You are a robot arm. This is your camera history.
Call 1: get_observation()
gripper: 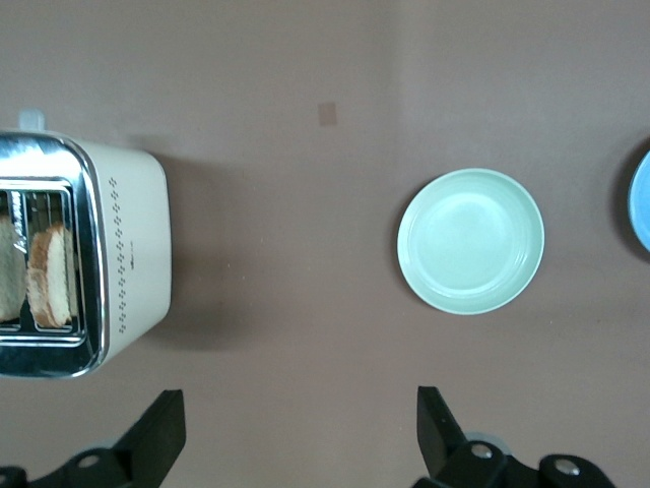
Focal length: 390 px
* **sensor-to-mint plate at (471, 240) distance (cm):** 54.7
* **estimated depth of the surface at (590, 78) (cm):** 51.8
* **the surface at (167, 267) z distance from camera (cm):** 53.8
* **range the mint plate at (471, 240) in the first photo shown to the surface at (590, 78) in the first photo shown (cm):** 26.2
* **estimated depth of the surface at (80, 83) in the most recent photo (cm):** 53.0
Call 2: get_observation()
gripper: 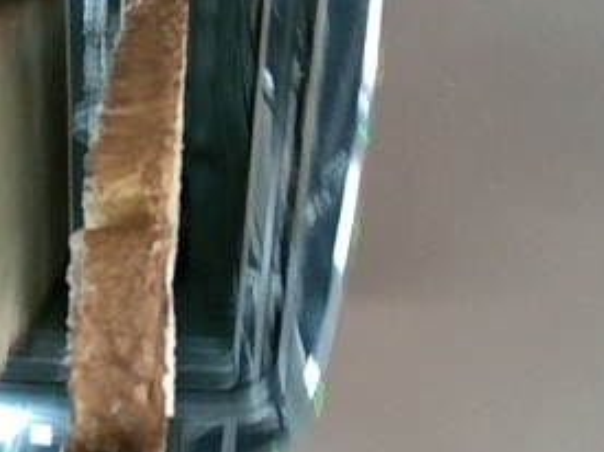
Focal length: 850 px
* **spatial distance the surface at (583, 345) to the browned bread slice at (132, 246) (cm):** 43.8
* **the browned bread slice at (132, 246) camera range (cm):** 13.0
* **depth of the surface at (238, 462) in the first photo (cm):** 61.5
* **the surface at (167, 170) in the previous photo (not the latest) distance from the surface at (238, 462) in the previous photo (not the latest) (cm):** 45.7
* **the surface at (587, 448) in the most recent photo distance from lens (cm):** 56.5
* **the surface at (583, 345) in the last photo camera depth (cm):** 52.3
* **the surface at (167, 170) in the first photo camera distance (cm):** 54.6
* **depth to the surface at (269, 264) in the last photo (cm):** 25.7
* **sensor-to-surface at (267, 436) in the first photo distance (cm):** 60.7
